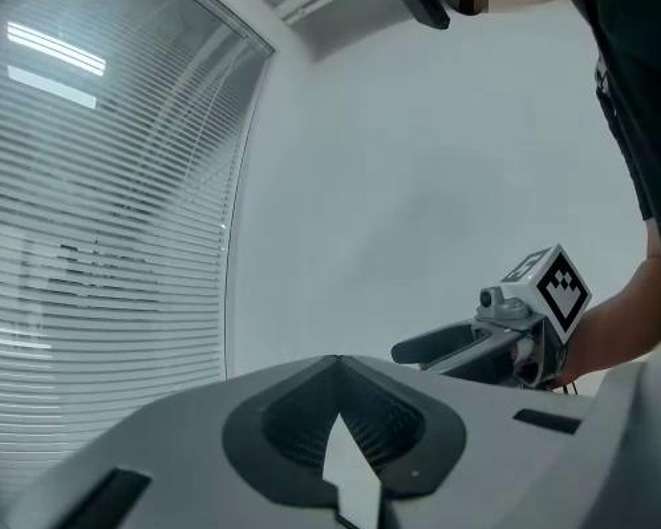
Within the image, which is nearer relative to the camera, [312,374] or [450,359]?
[312,374]

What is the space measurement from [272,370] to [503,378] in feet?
0.609

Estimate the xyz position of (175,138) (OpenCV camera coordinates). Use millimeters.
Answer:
(-452, -354, 440)

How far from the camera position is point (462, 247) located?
17.35 inches

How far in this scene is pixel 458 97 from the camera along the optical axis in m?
0.440

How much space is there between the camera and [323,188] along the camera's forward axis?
68.2cm

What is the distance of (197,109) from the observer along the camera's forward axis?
48.2 centimetres

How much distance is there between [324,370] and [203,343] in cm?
56.3

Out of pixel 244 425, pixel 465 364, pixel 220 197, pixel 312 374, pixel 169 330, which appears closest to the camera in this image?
pixel 244 425

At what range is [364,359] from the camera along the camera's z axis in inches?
3.81

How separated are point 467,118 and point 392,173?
0.290m

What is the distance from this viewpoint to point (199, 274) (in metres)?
0.512

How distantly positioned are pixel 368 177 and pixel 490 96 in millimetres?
481

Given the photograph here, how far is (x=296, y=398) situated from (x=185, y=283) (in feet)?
1.806

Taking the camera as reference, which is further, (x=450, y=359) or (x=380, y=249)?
(x=380, y=249)

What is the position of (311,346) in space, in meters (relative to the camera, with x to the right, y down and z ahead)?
(-0.067, 0.277, 0.655)

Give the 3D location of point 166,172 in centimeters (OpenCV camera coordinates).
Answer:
(-44.8, -24.4, 43.1)

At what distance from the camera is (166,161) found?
1.402ft

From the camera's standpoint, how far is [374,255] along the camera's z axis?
575 millimetres

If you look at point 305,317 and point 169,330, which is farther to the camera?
point 305,317

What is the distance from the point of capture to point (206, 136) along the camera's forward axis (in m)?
0.521

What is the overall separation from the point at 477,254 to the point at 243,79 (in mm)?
1068

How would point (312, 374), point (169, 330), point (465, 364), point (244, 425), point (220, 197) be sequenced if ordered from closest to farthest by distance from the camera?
point (244, 425) < point (312, 374) < point (465, 364) < point (169, 330) < point (220, 197)
